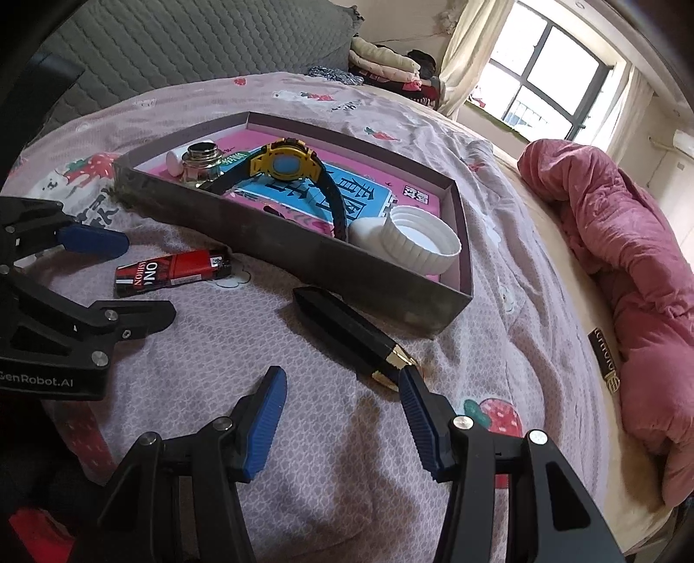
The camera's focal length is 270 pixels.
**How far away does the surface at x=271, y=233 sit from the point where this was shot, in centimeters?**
14.5

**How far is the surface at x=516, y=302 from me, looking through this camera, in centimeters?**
23.3

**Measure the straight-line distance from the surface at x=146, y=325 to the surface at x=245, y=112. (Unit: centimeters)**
33.3

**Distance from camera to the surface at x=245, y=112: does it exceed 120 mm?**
yes

